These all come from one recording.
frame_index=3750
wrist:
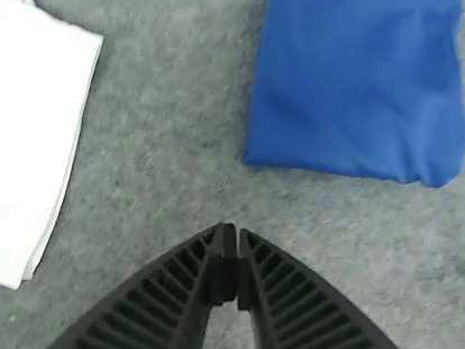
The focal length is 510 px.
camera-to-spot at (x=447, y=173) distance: 322 mm.
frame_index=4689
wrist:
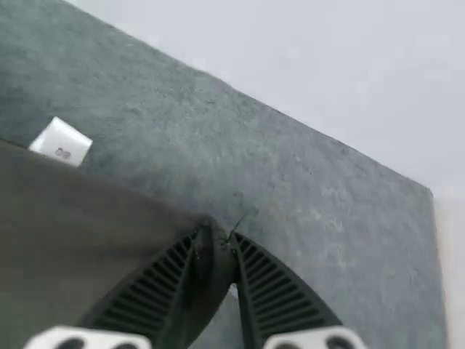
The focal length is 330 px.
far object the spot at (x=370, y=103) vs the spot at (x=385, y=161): The spot at (x=385, y=161).
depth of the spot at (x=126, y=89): 351 mm.
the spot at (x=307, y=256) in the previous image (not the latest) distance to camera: 318 mm.
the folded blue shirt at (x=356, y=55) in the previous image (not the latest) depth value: 320 mm.
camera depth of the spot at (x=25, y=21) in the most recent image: 327 mm.
